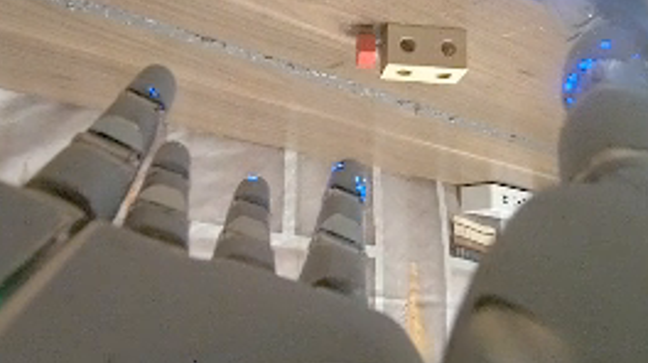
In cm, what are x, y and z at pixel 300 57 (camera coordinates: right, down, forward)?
(-1.9, -9.6, 44.7)

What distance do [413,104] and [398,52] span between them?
0.573ft

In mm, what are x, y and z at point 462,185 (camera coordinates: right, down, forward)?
(240, 3, 954)

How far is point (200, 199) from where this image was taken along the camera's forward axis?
678 mm

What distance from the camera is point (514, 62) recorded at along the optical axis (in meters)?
0.442

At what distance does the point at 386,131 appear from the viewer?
2.138 ft

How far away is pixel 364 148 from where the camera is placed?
737 mm

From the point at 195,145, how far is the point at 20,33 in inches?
11.00

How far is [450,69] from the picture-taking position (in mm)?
384

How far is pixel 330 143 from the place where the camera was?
0.719 metres

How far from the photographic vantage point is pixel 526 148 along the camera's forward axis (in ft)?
2.307

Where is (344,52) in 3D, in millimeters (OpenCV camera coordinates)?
(17, -97, 433)

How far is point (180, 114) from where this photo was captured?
61.3cm

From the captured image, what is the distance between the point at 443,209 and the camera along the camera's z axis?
96.0cm

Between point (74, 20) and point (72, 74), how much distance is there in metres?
0.127
